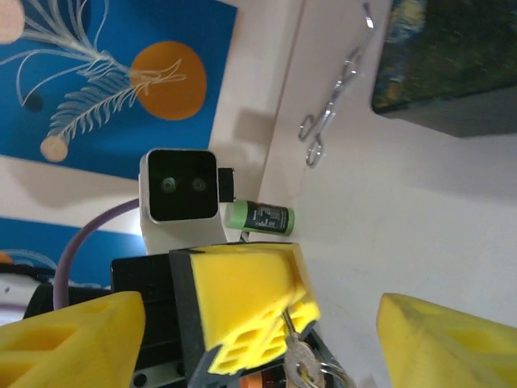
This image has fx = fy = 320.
How far apart sideways are the gripper tips and the key at (296,356), and in what direction? [mm] right: 12 mm
How much should the hand move up or down, in its own frame, to line up with the key at (296,356)? [mm] down: 23 mm
